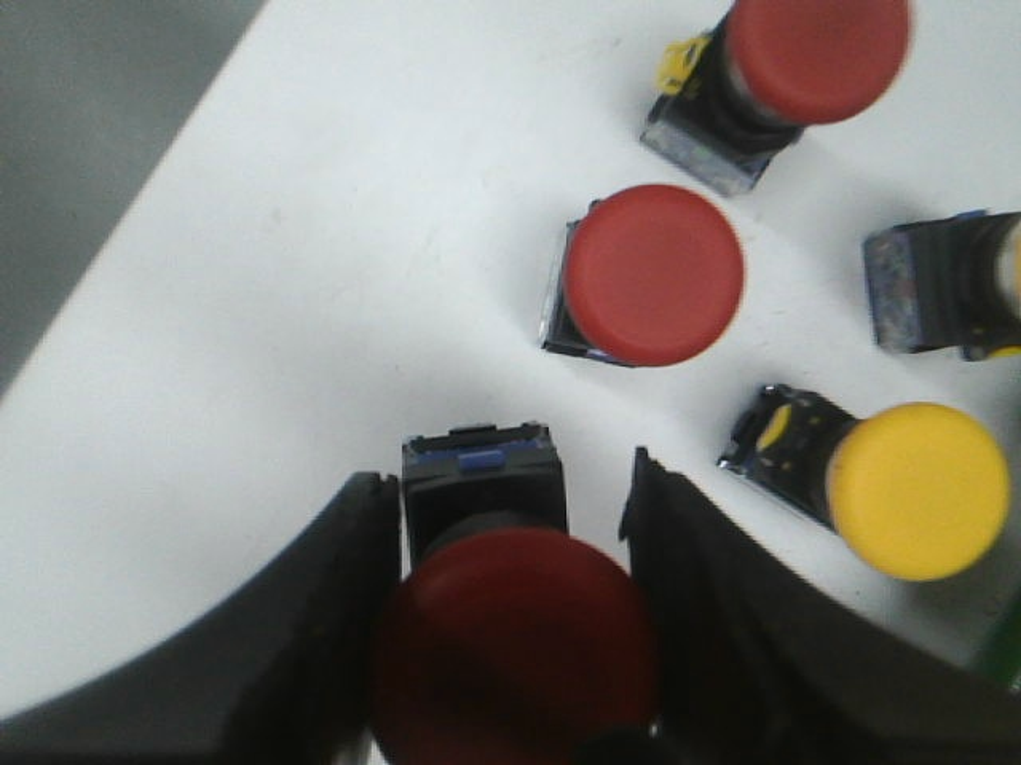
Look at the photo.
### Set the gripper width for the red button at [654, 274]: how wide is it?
About 1.5 inches.

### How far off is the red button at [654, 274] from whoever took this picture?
About 6.4 inches.

